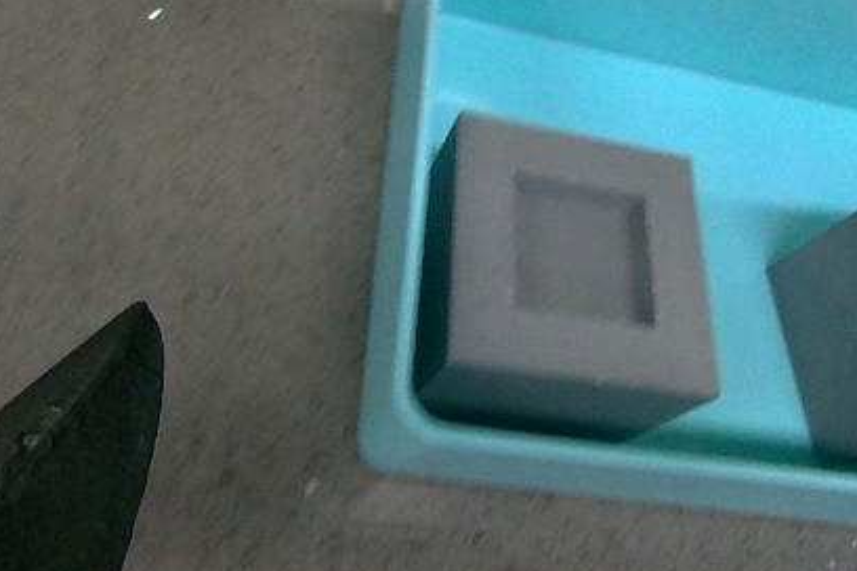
> need to line the fingers up with the blue box near column 828, row 72, which way, left or right?
(A) left (B) right
(B)
> Is the square-recess cube near column 566, row 324 leftward or rightward of the gripper?
(A) right (B) left
(A)
> Let me know the depth of the square-recess cube near column 566, row 324.
(A) 557 mm (B) 815 mm (C) 380 mm (D) 259 mm
(D)
> How far into the scene is the blue box near column 828, row 72, counting from the camera?
(A) 445 mm (B) 871 mm
(A)
